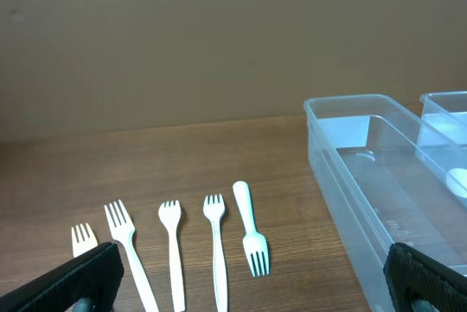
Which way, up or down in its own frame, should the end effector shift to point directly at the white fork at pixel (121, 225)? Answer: Down.
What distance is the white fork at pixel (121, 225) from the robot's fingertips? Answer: 31.6 cm.
